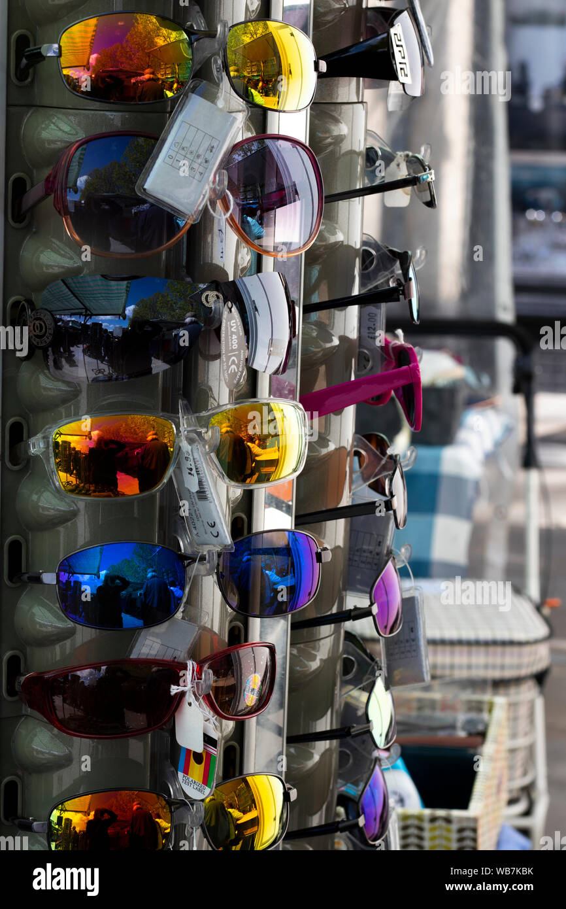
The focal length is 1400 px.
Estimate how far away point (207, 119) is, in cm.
65.3
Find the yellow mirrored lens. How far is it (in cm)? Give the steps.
Pixel: (125, 57)
Edge pixels: (61, 56), (191, 59)
Size in the image = √((191 − 61)² + (59 − 56)²) = 130 px
Actual size ≈ 6.1 cm
Distance = focal length × actual size ÷ size in the image = 1400 × 6.1 ÷ 130 = 65.7 cm
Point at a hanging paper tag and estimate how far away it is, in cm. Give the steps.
Pixel: (188, 156)
Edge pixels: (163, 207), (212, 104)
Size in the image = √((212 − 163)² + (207 − 104)²) = 114 px
Actual size ≈ 5.3 cm
Distance = focal length × actual size ÷ size in the image = 1400 × 5.3 ÷ 114 = 65.1 cm
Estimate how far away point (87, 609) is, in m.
0.680
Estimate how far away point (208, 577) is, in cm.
72.8
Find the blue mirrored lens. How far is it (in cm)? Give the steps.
Pixel: (121, 585)
Edge pixels: (57, 589), (184, 581)
Size in the image = √((184 − 57)² + (589 − 581)²) = 127 px
Actual size ≈ 6.2 cm
Distance = focal length × actual size ÷ size in the image = 1400 × 6.2 ÷ 127 = 68.3 cm
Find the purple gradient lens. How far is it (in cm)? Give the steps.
Pixel: (275, 193)
Edge pixels: (261, 135), (291, 254)
Size in the image = √((291 − 261)² + (254 − 135)²) = 123 px
Actual size ≈ 6.1 cm
Distance = focal length × actual size ÷ size in the image = 1400 × 6.1 ÷ 123 = 69.4 cm
